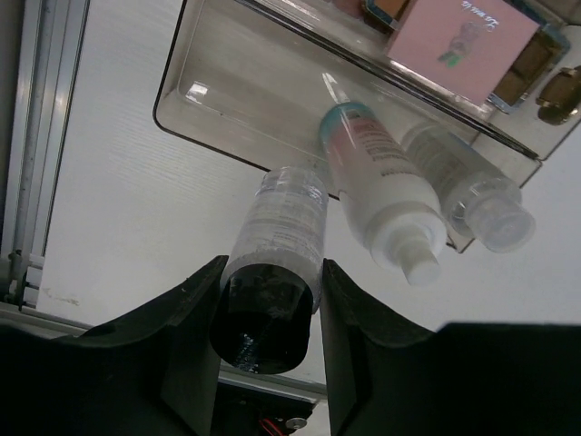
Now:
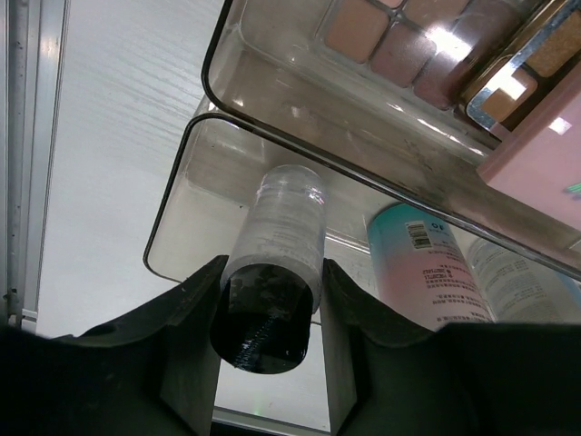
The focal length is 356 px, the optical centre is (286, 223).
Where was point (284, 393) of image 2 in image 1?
hidden
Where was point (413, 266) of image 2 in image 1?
[350, 130]
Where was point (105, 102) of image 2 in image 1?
[115, 34]
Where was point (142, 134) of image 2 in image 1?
[142, 61]
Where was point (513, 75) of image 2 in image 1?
out of view
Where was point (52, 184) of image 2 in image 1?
[69, 113]
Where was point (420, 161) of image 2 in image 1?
[349, 68]
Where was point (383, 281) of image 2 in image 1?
[331, 150]
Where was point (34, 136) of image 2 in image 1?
[54, 80]
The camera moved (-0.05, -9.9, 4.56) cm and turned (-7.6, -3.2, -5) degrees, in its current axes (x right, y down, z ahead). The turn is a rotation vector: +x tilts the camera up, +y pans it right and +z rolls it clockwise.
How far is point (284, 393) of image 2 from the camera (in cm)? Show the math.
Match in image 1: hidden, so can't triangulate
Depth by eye ≈ 34.7 cm
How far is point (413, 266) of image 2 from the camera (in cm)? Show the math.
Match in image 1: (350, 130)
Lens distortion: small
Without the rotation = (350, 130) rotated by (7.6, 3.2, 5) degrees = (385, 83)
Disparity in y = 83 − 266 = -183 px
Pixels from centre = 83 − 223 = -140 px
Depth = (focal length × move down − pixels from centre × move ahead) / disparity = (356 × (-9.9) − (-140) × 4.56) / (-183) = (-3524.4 − (-638.4)) / (-183) = -2886 / (-183) = 15.8 cm
